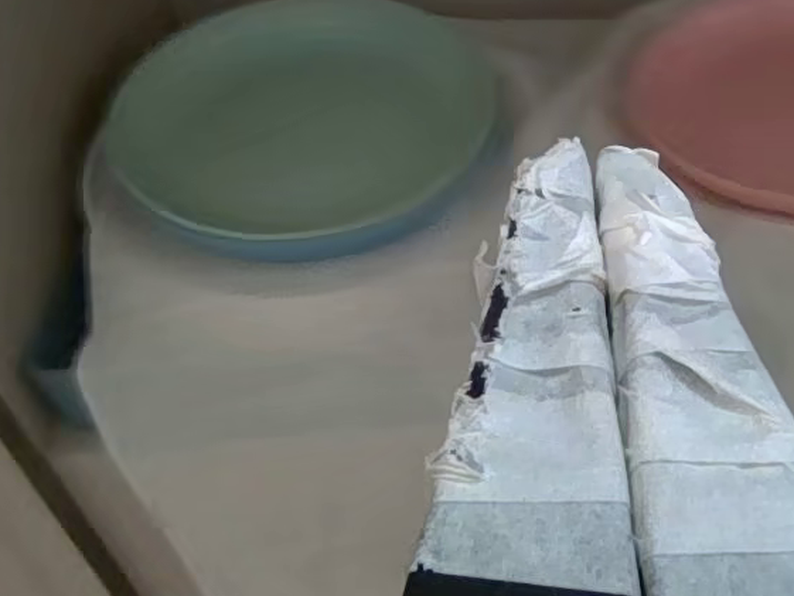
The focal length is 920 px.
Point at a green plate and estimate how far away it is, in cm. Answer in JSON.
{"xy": [303, 113], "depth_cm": 49.9}
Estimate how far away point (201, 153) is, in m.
0.468
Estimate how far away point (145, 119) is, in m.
0.467
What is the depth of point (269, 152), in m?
0.473
